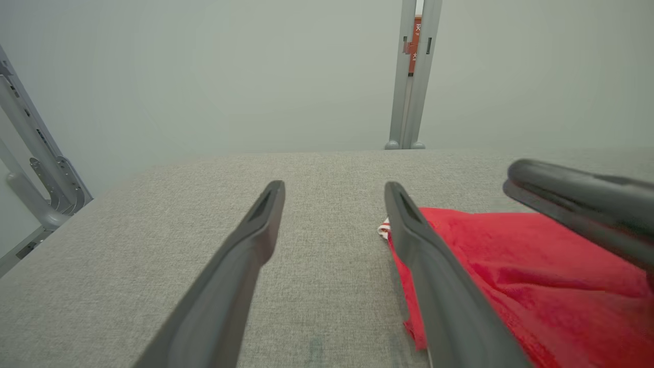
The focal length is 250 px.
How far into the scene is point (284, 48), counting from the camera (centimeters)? 58.9cm
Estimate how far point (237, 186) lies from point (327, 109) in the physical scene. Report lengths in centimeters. 41.5cm
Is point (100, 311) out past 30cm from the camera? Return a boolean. false
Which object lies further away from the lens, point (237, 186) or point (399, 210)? point (237, 186)
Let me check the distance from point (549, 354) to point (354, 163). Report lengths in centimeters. 27.4cm
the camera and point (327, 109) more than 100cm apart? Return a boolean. false
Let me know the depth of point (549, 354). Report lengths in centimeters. 11.8cm
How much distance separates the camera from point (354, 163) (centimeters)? 35.9cm
